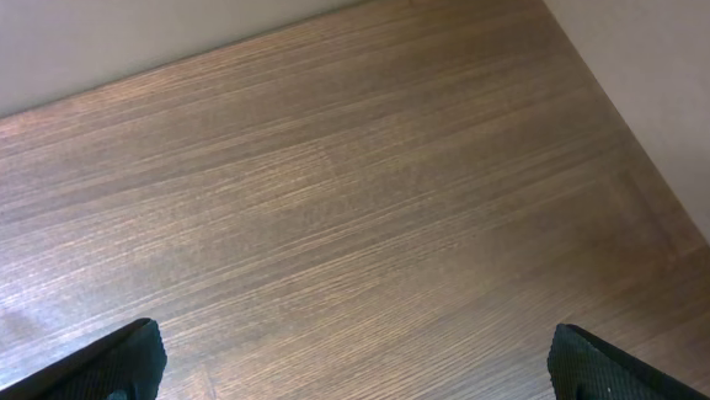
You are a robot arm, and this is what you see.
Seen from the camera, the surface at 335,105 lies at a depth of 16 in.
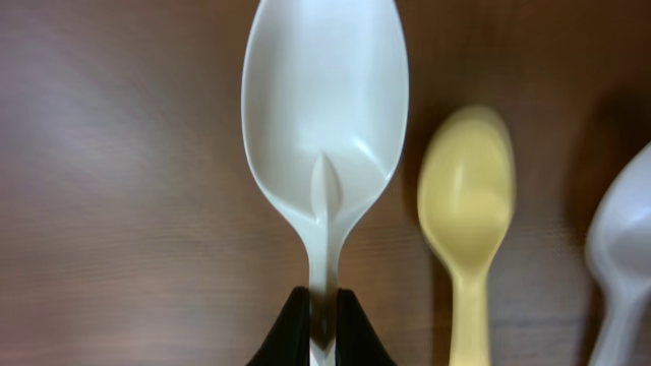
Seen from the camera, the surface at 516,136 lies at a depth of 5 in.
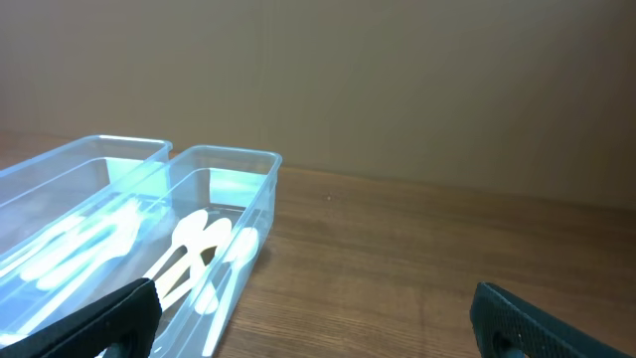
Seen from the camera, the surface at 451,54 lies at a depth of 20 in.
